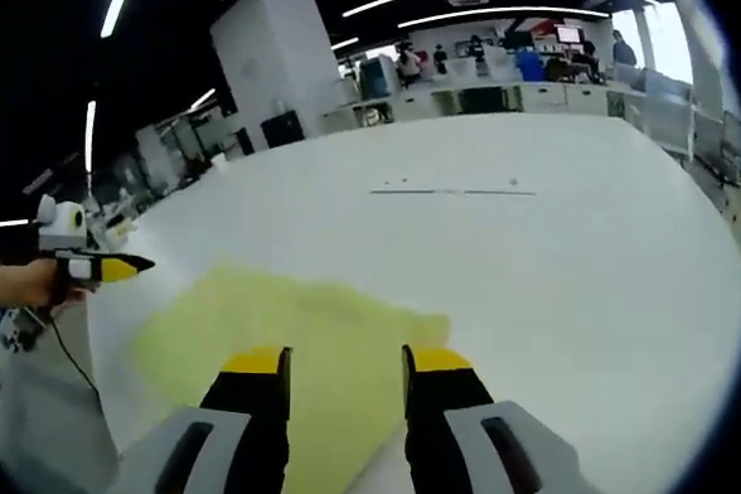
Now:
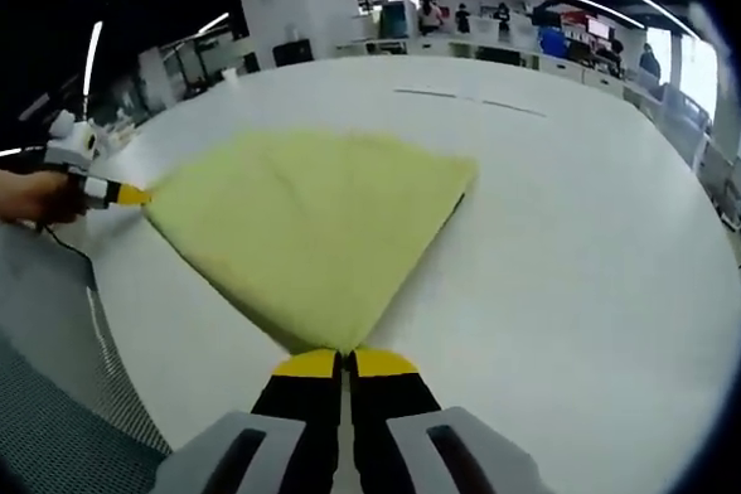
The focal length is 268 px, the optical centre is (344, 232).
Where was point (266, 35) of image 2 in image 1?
[253, 111]
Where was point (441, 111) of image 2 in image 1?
[417, 222]
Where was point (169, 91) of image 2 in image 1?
[170, 168]
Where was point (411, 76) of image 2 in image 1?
[389, 160]
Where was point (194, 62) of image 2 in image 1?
[191, 137]
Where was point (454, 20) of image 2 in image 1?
[433, 63]
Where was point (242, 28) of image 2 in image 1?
[230, 104]
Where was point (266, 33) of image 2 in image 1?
[253, 108]
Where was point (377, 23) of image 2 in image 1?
[359, 83]
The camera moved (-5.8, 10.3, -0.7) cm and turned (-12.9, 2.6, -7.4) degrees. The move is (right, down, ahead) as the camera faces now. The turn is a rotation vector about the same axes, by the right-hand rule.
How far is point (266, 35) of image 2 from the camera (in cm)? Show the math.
In image 1: (253, 111)
Lens distortion: too large to triangulate
Depth by eye ≈ 251.8 cm
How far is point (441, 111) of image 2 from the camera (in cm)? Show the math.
In image 1: (417, 222)
Lens distortion: too large to triangulate
Depth by eye ≈ 36.3 cm
